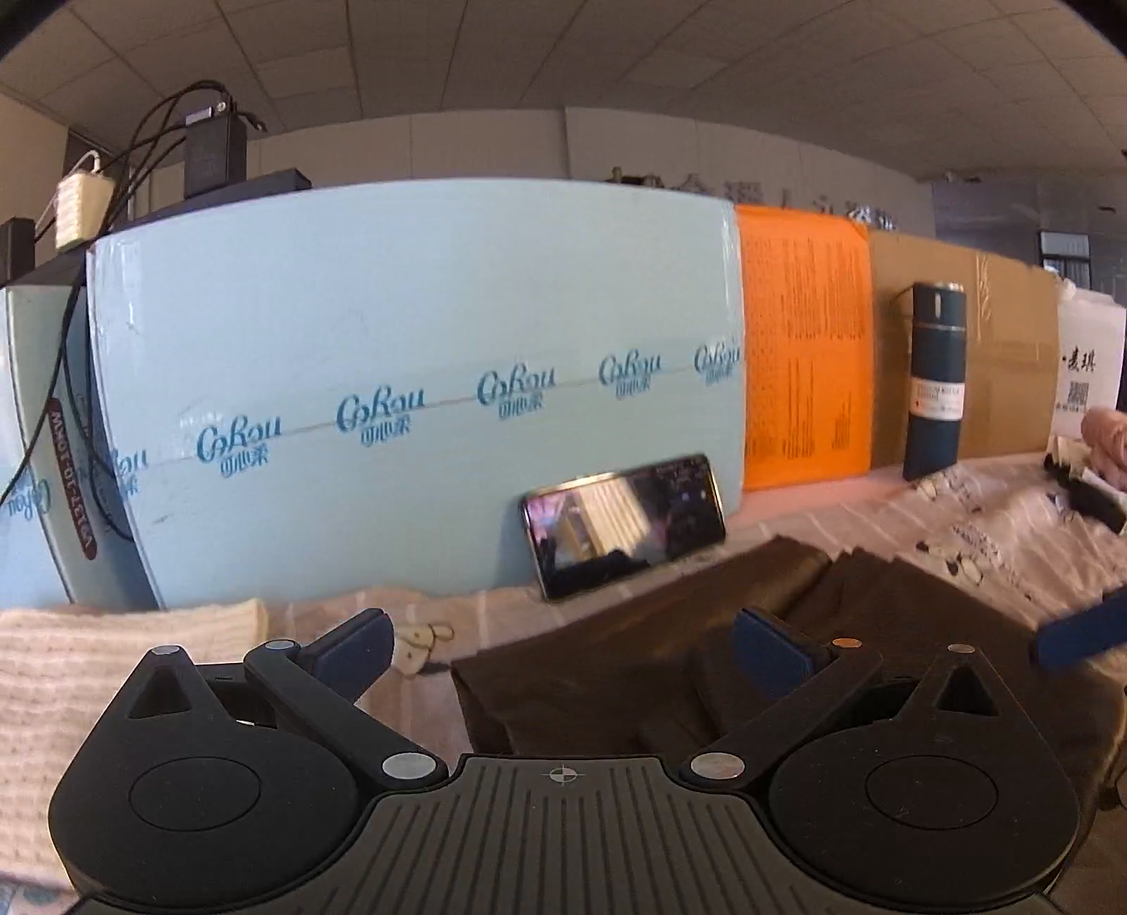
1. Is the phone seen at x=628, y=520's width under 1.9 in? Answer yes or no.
No.
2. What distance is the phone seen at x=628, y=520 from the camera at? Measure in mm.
Approx. 362 mm.
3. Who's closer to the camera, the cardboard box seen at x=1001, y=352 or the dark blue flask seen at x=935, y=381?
The dark blue flask.
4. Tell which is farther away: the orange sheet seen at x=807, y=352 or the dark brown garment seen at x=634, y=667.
The orange sheet.
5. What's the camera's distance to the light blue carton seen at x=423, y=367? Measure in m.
Approx. 0.292 m.
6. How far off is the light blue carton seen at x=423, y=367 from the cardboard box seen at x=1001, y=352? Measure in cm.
Approx. 70.2 cm.
